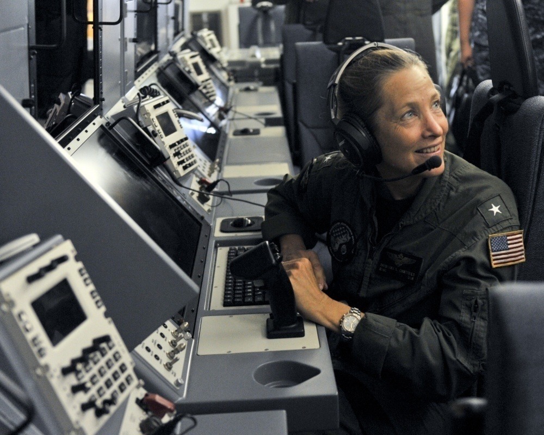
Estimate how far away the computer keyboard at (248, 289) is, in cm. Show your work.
Edges: (246, 246), (245, 306)
Physical size ≈ 13.2 cm
Size in pixels = √((246 − 245)² + (306 − 246)²) = 60 px
Focal length ≈ 620 px
Distance from the camera = focal length × physical size ÷ size in pixels = 620 × 13.2 ÷ 60 = 136.4 cm
